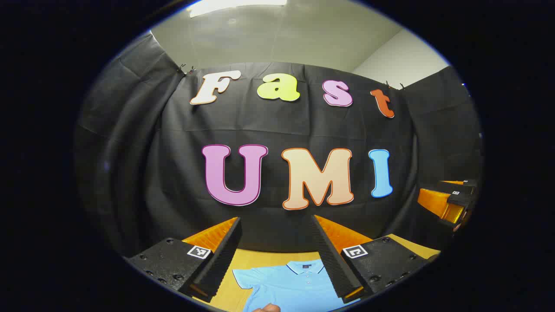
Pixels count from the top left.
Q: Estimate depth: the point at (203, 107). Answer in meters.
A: About 0.656 meters from the camera.
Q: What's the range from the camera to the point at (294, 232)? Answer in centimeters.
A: The camera is 53.7 centimeters from the point at (294, 232).
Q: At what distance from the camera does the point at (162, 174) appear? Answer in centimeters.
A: Depth: 56.6 centimeters.
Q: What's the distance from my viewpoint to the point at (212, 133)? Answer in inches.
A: It's about 24.2 inches away.
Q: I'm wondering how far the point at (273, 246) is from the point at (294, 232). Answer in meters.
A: Looks like 0.140 meters.
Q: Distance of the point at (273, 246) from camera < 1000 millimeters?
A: Yes.
